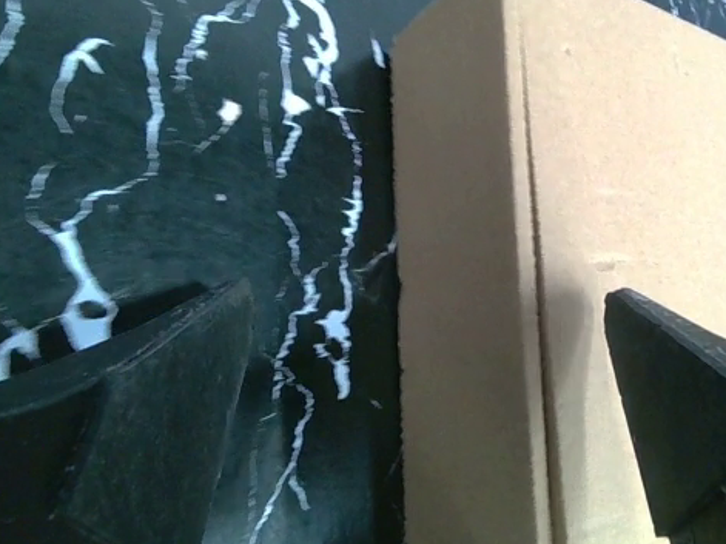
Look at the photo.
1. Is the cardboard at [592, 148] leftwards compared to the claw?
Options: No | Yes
No
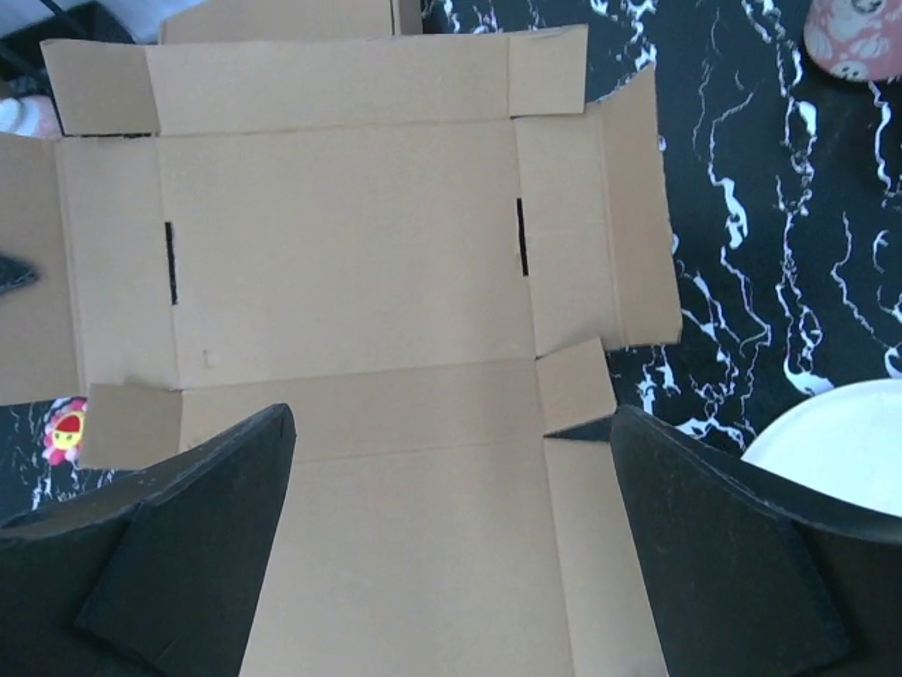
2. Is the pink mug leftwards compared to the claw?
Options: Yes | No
No
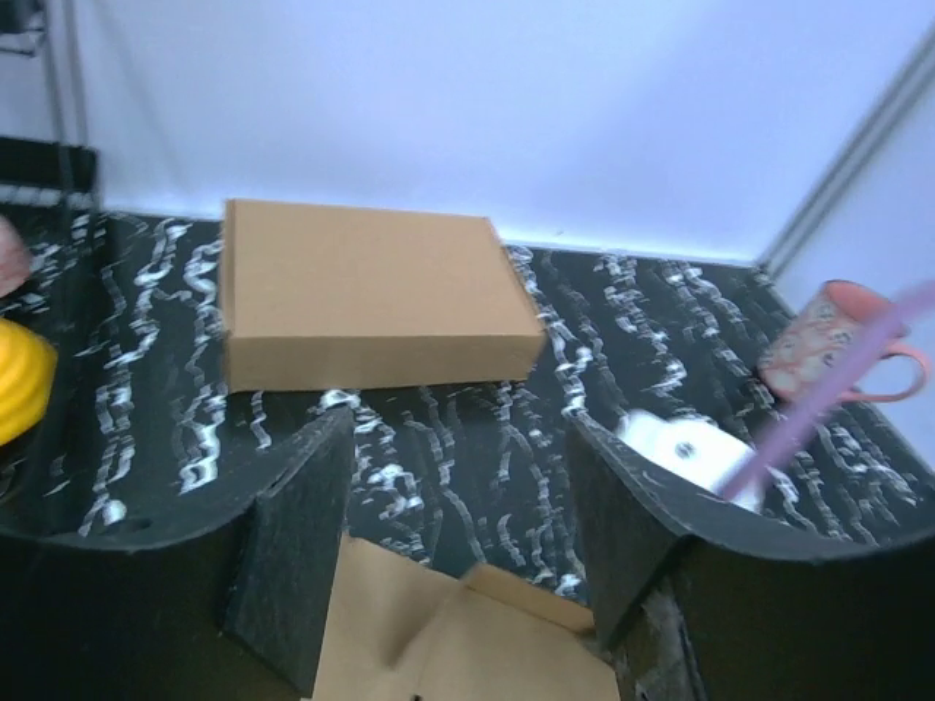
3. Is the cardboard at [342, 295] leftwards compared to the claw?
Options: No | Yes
Yes
